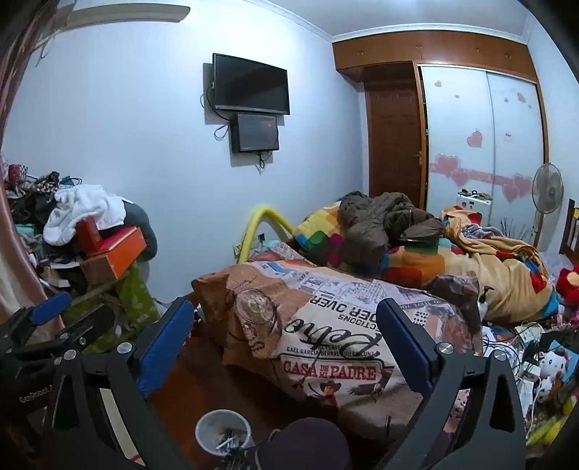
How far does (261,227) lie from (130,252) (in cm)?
121.1

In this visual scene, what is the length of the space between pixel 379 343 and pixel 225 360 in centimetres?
48.4

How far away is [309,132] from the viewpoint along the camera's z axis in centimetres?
201.5

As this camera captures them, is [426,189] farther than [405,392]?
Yes

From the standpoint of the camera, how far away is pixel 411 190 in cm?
264.8

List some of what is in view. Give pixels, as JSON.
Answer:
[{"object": "small pale bowl", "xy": [222, 436]}]

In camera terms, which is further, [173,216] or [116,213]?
[173,216]

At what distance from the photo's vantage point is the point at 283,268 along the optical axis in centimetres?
90.2

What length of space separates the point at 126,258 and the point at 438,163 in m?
2.61

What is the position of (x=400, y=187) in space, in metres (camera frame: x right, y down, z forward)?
(1.651, -0.730, 2.774)

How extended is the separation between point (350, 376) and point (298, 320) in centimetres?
22.5

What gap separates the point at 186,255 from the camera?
138.7 centimetres

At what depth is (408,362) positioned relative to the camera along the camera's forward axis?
0.08m

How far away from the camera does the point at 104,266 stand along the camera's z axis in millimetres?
550

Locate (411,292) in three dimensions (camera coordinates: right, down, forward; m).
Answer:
(0.445, 0.183, 0.661)

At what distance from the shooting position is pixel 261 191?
1743mm

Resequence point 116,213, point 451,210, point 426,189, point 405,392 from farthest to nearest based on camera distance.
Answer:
point 426,189 > point 451,210 > point 116,213 > point 405,392

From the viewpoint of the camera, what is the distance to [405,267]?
0.77 m
